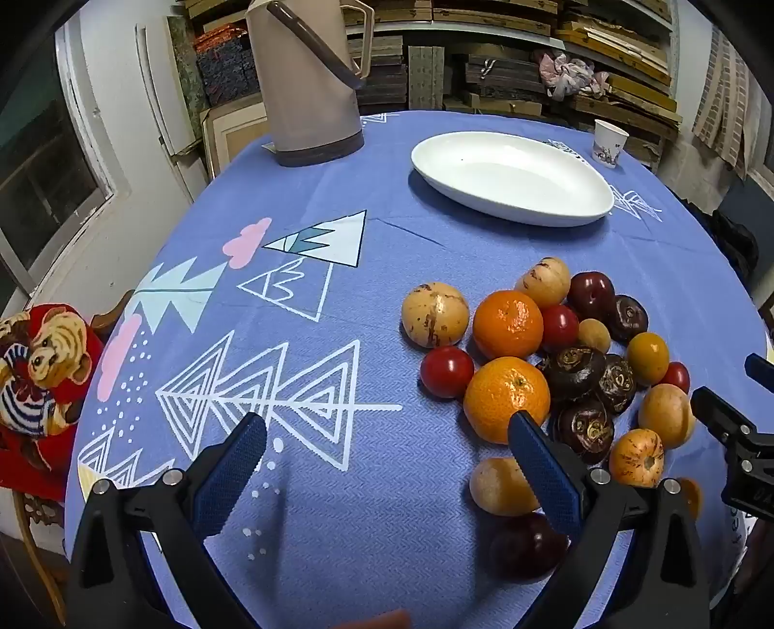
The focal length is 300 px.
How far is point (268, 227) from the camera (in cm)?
30.7
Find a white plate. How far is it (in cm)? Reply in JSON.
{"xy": [503, 175], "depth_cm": 33.5}
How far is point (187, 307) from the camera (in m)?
0.240
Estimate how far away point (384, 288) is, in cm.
23.4
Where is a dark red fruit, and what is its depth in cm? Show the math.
Position in the image: (447, 370)
Opposite edges: (434, 395), (458, 348)
Apparent size = sqrt((458 - 434)^2 + (395 - 348)^2) = 53 px
Physical size ≈ 3.0 cm
Depth = focal length * physical size / apparent size = 300 * 3.0 / 53 = 17.0 cm
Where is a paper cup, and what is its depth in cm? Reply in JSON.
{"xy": [608, 138], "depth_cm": 34.7}
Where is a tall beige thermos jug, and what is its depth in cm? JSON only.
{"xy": [307, 79], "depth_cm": 30.2}
